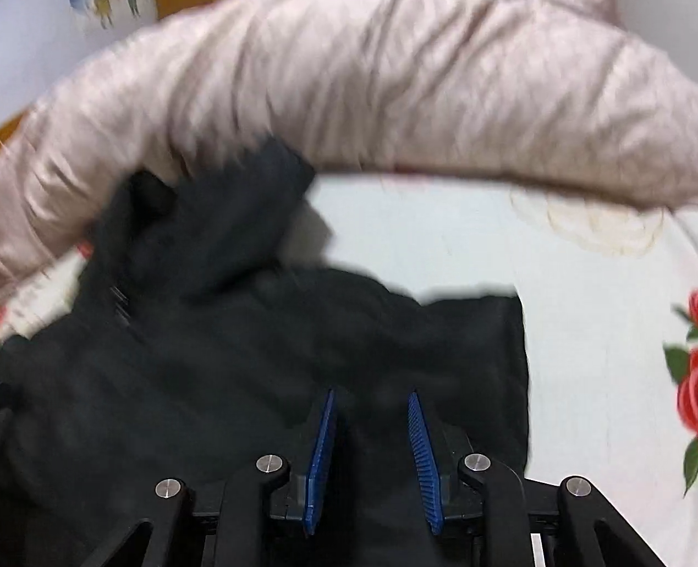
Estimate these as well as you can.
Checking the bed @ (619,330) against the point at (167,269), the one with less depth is the bed @ (619,330).
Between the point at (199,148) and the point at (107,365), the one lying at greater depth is the point at (199,148).
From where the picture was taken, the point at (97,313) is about 243 millimeters away.
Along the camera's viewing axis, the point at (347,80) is 332 millimeters out.
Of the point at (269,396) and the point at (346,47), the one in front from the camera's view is the point at (269,396).
